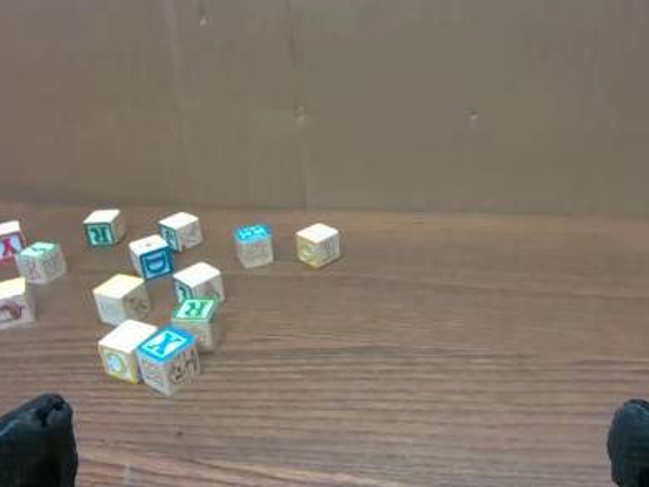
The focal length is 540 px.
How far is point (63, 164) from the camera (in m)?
0.695
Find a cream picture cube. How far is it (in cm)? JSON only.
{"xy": [121, 297], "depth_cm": 43.3}
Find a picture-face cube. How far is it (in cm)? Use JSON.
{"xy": [169, 363], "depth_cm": 36.1}
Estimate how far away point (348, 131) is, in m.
0.608
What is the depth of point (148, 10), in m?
0.586
